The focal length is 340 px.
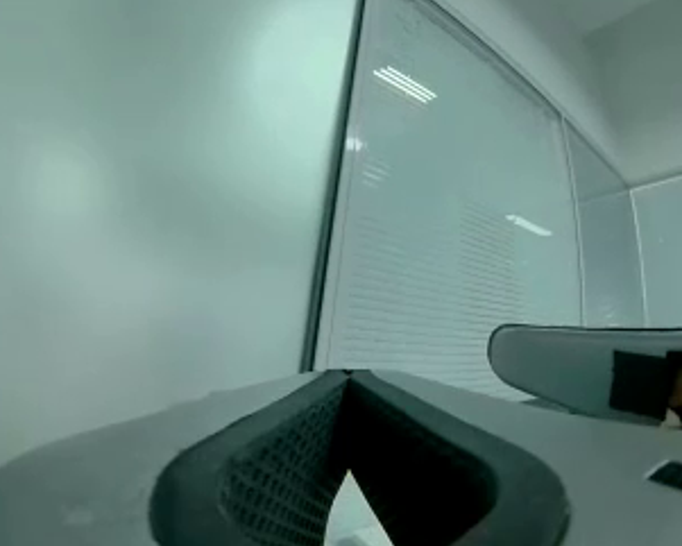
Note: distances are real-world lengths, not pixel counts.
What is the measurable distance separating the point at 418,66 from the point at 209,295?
3.052 ft

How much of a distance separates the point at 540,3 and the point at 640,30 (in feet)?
3.77

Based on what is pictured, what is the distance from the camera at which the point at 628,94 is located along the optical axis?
2100 mm

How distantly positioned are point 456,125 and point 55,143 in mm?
1099

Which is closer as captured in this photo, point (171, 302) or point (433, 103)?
point (171, 302)

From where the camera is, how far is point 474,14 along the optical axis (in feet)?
3.98

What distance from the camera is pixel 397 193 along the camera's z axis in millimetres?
869

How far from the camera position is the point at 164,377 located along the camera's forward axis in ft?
1.87

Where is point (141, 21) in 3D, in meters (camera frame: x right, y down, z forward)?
(-0.435, -0.519, 0.540)

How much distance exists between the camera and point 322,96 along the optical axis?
77.2 centimetres

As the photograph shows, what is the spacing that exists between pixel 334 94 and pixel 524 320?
983mm

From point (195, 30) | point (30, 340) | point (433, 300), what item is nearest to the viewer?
point (30, 340)

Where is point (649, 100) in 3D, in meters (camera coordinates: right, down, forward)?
(2.515, -1.260, 1.965)

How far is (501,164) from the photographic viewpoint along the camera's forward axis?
3.811 feet

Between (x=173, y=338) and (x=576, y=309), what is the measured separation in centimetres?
157.8

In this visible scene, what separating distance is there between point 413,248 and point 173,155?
0.61 meters

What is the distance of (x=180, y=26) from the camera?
1.917 feet

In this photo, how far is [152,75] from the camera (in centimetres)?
56.2

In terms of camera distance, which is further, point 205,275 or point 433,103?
point 433,103

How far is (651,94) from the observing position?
6.369 feet

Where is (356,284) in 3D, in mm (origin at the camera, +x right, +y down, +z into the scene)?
(36, 27, 782)

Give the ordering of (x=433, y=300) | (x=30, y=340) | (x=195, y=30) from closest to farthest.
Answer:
(x=30, y=340) → (x=195, y=30) → (x=433, y=300)
